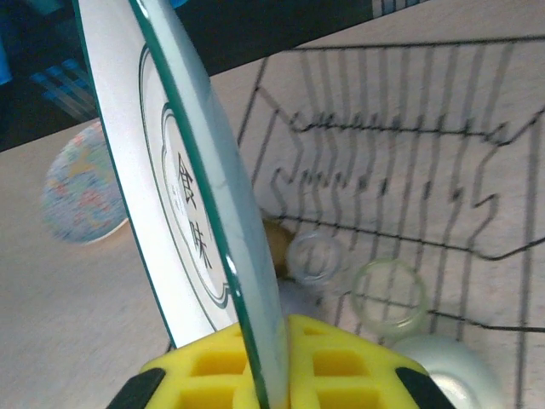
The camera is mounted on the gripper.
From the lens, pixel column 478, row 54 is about 47.1 cm away.
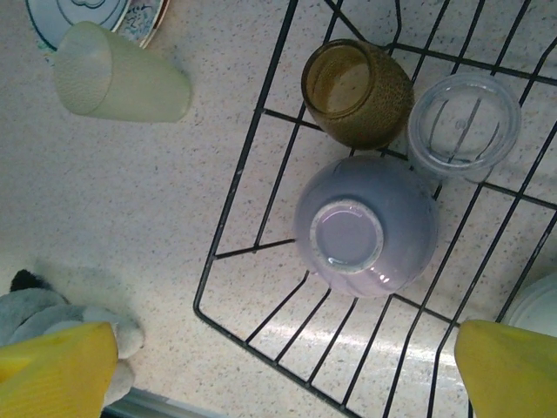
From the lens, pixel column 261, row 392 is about 37.7 cm away.
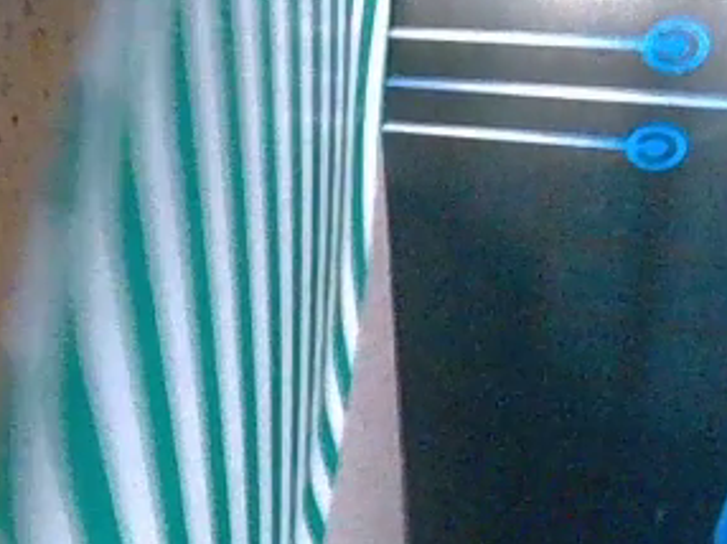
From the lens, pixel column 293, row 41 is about 20.0 cm away.
